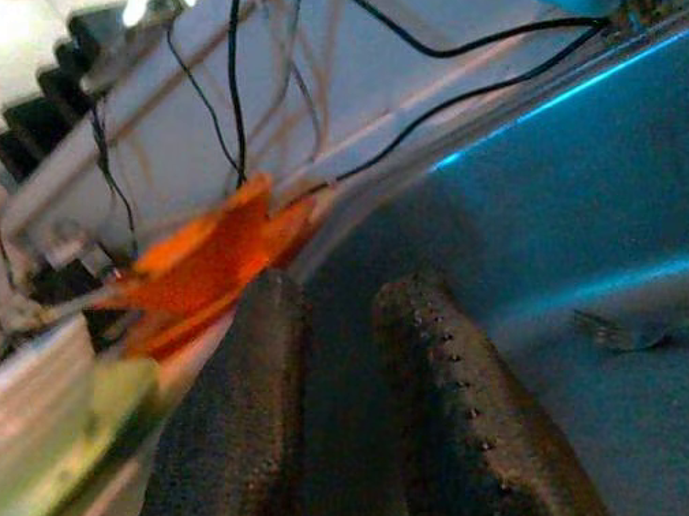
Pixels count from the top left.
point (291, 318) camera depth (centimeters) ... 8.3
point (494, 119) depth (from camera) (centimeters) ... 41.4
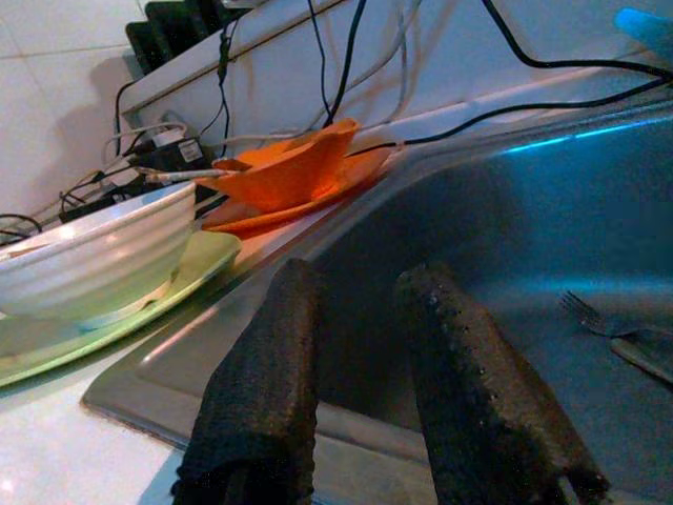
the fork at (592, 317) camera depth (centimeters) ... 37.9
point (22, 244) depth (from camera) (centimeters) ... 32.0
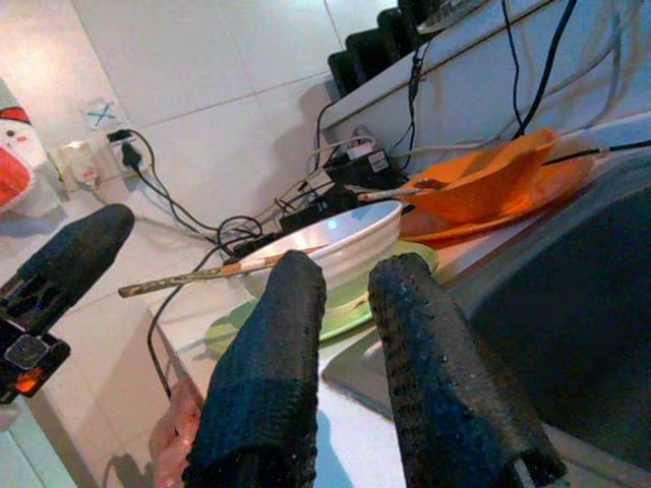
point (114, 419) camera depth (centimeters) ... 79.8
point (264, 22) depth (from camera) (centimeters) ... 92.8
